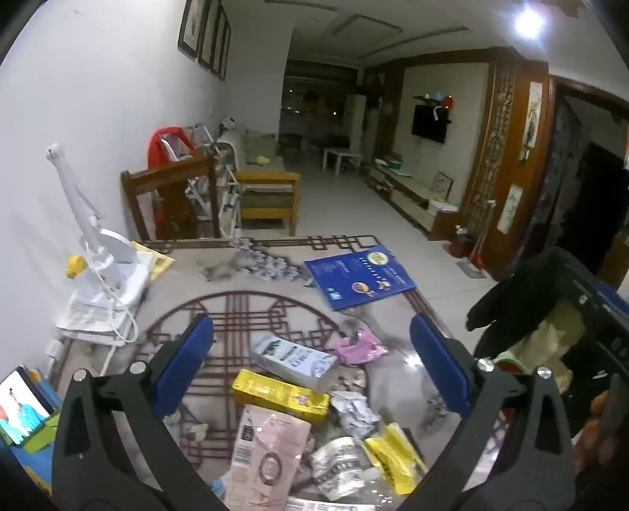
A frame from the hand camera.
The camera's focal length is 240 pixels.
Are the camera and the point at x=368, y=97 separated by more than 1.8 meters?
A: Yes
B: No
A
Of the point at x=330, y=451 and the point at x=367, y=134, which one is farther from the camera?
A: the point at x=330, y=451
B: the point at x=367, y=134
B
Quick one: depth of the point at x=295, y=395?
A: 0.15 meters
B: 0.29 meters
B
